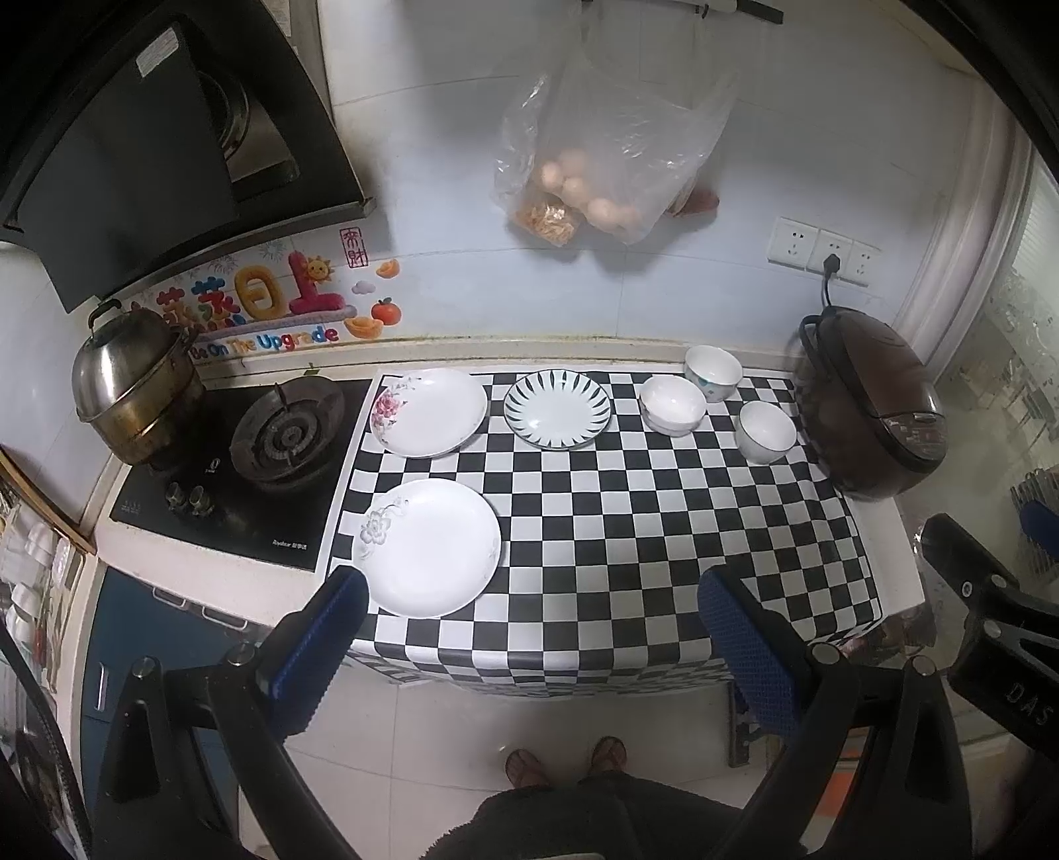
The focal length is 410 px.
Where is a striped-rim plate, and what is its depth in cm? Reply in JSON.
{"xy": [558, 409], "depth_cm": 69.9}
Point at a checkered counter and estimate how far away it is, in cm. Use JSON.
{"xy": [629, 530], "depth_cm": 55.8}
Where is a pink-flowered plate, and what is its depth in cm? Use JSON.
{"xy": [431, 412], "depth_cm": 70.1}
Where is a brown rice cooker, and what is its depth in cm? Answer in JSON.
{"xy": [868, 403], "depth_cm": 45.5}
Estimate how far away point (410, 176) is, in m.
0.503
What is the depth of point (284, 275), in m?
0.626
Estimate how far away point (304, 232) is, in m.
0.561
